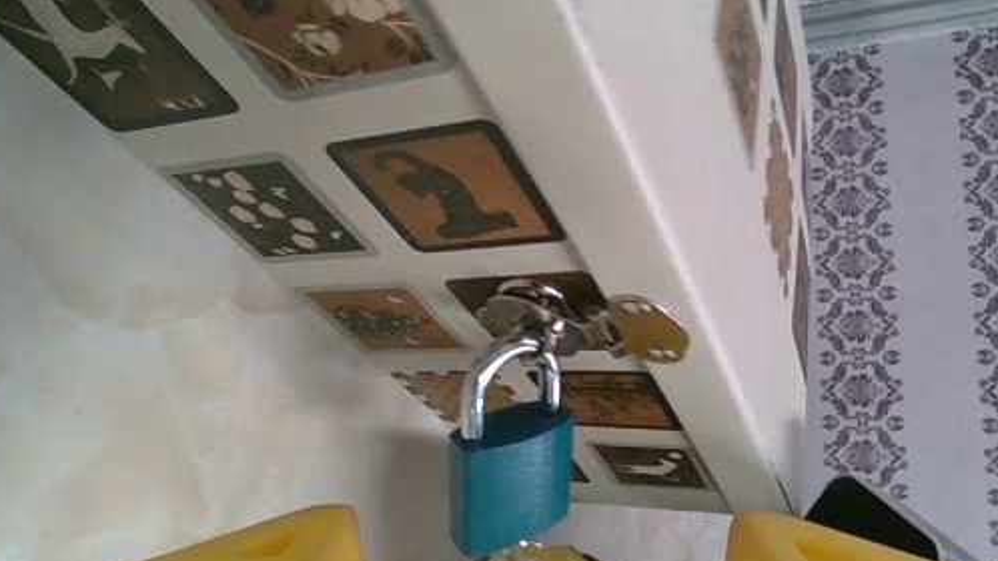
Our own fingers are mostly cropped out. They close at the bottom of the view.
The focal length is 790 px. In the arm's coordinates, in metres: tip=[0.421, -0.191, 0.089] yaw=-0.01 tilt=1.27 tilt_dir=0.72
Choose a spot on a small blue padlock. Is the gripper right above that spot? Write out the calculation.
Small blue padlock: at (508, 459)
Going straight down, the gripper lands at: (116, 520)
Error right in the image: about 0.043 m
Error up in the image: about 0.009 m
Image right, in the arm's axes = (cos(yaw), sin(yaw)) = (cos(-0.01), sin(-0.01)) = (1.000, -0.010)
Image up, in the arm's axes = (-sin(yaw), cos(yaw)) = (0.010, 1.000)
Move = error right * image right + error up * image up = 0.043 * (1.000, -0.010) + 0.009 * (0.010, 1.000) = (0.043, 0.009) m
Goal = tip + move = (0.421, -0.191) + (0.043, 0.009) = (0.464, -0.182) m
Distance to move = sqrt(0.043^2 + 0.009^2) = 0.044 m
Lined up (within 0.02 m)? 0.044 >= 0.02, so no
